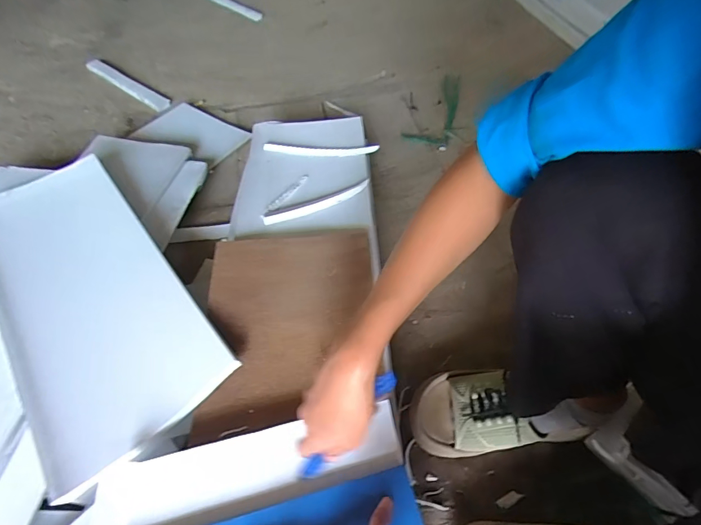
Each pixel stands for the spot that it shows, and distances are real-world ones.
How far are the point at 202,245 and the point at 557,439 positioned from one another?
623 millimetres

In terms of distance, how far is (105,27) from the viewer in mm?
1133

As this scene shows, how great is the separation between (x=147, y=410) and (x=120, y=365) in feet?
0.239

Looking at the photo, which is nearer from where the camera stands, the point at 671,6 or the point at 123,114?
the point at 671,6

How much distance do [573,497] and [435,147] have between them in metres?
0.671

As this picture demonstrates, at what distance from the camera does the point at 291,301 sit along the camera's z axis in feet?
1.819

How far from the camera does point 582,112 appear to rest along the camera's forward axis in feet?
0.776

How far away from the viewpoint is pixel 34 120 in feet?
3.048

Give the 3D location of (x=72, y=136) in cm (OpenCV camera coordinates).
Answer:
(-61.8, -28.1, 90.9)

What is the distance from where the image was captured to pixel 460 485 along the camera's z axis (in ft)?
1.648

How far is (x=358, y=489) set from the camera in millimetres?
409

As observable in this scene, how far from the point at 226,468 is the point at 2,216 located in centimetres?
55.7

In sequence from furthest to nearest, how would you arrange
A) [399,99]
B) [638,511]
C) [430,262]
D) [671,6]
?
[399,99], [638,511], [430,262], [671,6]

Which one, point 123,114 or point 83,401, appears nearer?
point 83,401

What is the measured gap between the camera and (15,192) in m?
0.677

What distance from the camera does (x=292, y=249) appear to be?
596mm

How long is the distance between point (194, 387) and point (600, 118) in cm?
47.2

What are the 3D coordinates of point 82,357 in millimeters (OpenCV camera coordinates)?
(-338, 120, 516)

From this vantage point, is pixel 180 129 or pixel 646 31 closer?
pixel 646 31

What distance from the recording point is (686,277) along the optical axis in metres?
0.217

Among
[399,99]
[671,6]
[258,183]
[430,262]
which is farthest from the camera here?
[399,99]

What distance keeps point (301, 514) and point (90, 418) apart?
26.8 cm

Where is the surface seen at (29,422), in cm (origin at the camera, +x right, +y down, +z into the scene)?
(-36.7, 18.3, 46.8)
